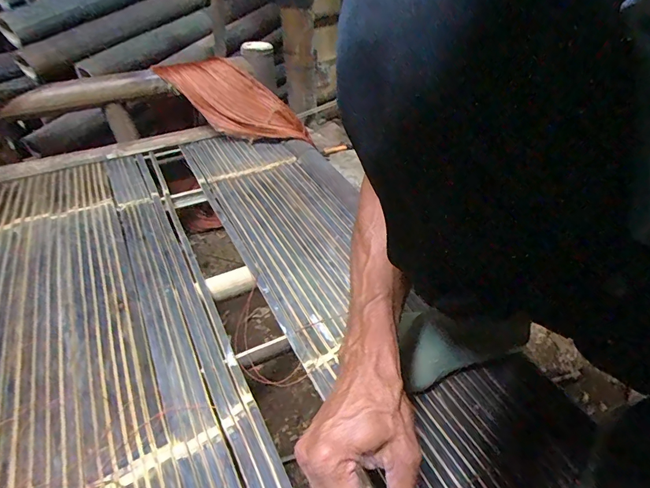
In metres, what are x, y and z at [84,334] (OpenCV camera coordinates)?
(-0.290, 0.110, 0.492)

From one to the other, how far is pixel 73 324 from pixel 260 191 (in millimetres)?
383

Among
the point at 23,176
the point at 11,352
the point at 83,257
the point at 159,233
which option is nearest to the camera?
the point at 11,352

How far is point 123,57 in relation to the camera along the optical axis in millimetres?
1196

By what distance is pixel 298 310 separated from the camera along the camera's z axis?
0.531 metres

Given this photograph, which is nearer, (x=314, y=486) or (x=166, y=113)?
(x=314, y=486)

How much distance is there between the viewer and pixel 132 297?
540mm

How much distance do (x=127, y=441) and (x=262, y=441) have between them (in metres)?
0.129

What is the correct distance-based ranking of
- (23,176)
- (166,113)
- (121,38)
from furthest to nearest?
(121,38), (166,113), (23,176)

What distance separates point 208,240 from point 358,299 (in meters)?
0.897

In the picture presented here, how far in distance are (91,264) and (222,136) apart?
1.496 feet

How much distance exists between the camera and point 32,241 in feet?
2.141

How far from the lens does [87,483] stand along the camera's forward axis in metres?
0.370

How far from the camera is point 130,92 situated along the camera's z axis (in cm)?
88.7

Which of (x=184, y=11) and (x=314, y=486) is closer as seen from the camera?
(x=314, y=486)

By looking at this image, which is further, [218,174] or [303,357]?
[218,174]

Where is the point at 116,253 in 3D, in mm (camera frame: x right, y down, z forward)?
(-316, 15, 617)

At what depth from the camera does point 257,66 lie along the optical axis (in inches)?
38.77

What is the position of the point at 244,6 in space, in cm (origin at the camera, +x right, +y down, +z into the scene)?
(-29.5, -87.4, 144.5)

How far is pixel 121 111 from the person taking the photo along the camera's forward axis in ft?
3.086

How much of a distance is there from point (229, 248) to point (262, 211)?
47.9cm

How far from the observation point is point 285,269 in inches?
23.39

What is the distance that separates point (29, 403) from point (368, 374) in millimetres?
364
